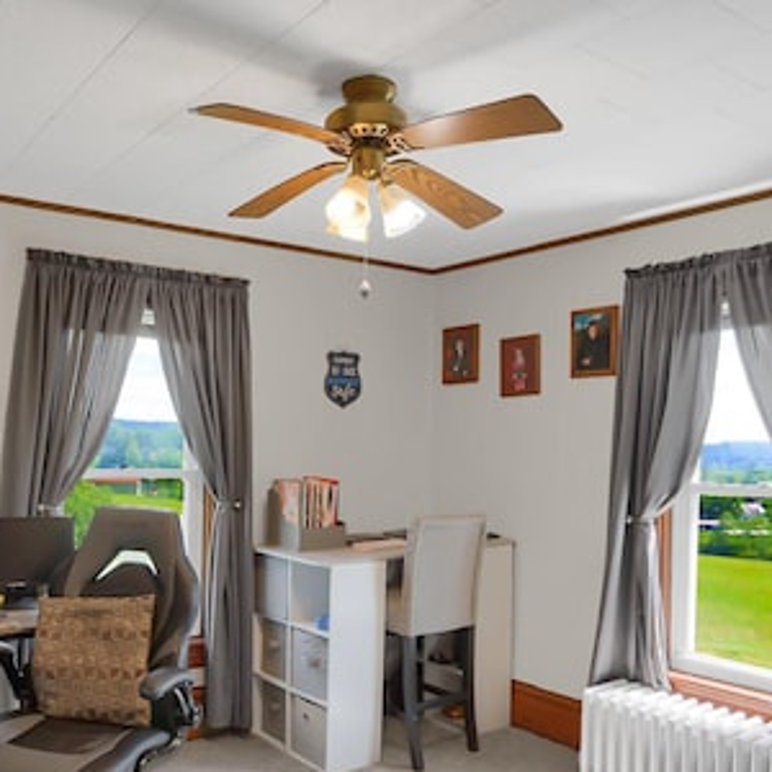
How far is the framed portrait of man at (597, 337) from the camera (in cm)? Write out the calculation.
Edge pixels: (593, 307), (593, 377)
Physical span: about 33.7 cm
Span in pixels = 377 - 307 = 70 px
Focal length: about 820 px
Distance = focal length * physical span / span in pixels = 820 * 33.7 / 70 = 394.8 cm
